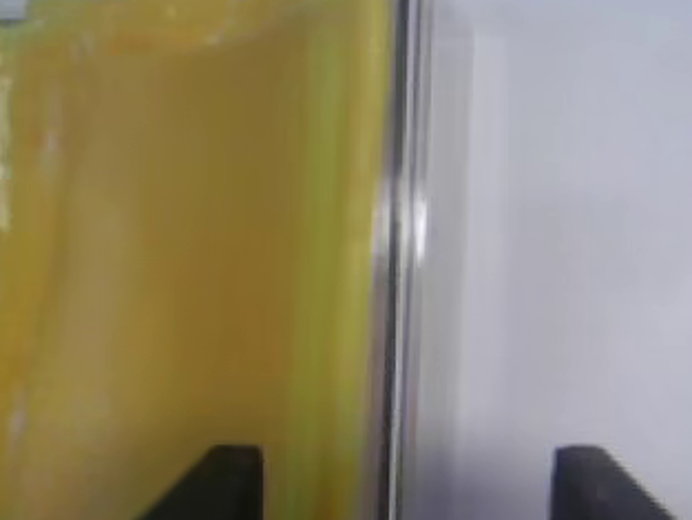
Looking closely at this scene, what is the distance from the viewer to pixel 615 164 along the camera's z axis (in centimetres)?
19.0

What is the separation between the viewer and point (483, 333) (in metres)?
0.20

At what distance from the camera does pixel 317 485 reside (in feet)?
0.44

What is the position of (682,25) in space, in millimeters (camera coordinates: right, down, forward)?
(59, -41, 189)

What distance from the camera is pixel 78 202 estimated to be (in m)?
0.18

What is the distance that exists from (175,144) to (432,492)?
0.08 meters

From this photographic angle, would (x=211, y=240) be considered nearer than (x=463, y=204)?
Yes

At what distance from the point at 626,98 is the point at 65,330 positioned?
0.10 metres

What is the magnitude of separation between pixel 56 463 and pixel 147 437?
0.02 metres

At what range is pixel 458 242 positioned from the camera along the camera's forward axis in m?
0.20

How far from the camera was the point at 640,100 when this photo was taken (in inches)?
7.48

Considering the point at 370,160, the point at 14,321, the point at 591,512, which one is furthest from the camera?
the point at 14,321

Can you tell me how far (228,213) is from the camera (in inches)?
6.43

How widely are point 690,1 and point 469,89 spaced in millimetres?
42

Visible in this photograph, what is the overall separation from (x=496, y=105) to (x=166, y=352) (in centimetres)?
7.7

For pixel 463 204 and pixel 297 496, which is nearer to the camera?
pixel 297 496

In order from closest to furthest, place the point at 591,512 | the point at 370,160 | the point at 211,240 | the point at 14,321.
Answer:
the point at 591,512
the point at 370,160
the point at 211,240
the point at 14,321

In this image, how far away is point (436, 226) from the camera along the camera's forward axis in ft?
0.65

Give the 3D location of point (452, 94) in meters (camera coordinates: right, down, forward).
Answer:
(0.020, -0.031, 0.201)

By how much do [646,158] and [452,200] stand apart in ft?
0.12

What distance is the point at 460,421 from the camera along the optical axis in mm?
194

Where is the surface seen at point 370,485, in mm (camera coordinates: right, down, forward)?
(3, 31, 147)

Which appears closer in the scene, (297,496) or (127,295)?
(297,496)
